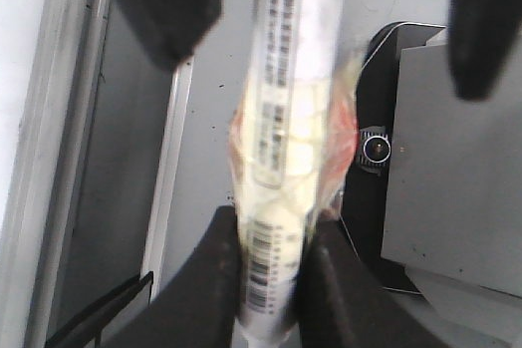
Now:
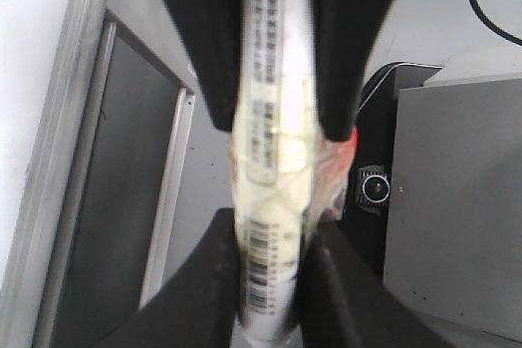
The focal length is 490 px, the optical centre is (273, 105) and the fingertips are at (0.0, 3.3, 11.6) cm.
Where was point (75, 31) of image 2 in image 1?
out of view
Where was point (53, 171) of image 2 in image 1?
[46, 126]
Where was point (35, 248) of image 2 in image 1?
[31, 205]
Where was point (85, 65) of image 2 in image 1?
[75, 17]
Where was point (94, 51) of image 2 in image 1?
[84, 3]
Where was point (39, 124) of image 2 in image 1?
[29, 77]
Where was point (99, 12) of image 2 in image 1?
out of view
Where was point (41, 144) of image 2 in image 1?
[33, 98]
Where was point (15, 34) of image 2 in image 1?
out of view
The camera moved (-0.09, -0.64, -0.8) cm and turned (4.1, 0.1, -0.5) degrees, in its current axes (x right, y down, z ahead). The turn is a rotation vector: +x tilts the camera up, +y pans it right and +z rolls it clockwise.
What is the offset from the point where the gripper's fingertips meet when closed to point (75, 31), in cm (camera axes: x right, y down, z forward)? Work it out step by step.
Match in image 1: out of view, so can't triangulate
Depth by eye ≈ 26.2 cm
Right of the camera = (x - centre x) * depth / focal length = (75 - 273) * 26.2 / 490 = -10.6 cm
Down from the camera = (y - centre y) * depth / focal length = (31 - 105) * 26.2 / 490 = -4.0 cm
Offset = (right, down, depth) - fingertips = (-10.6, -4.0, 26.2) - (0.0, 3.3, 11.6) = (-10.6, -7.3, 14.6) cm
Between the fingers? no
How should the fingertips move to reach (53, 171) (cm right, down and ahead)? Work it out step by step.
Match in image 1: (46, 126)
Lens distortion: small, but the shift is too small to rely on once the turn is undone
Depth by eye ≈ 25.4 cm
Right of the camera ≈ -11.3 cm
Down from the camera ≈ 3.3 cm
Offset = (right, down, depth) - fingertips = (-11.3, 3.3, 25.4) - (0.0, 3.3, 11.6) = (-11.3, 0.0, 13.8) cm
Between the fingers? no
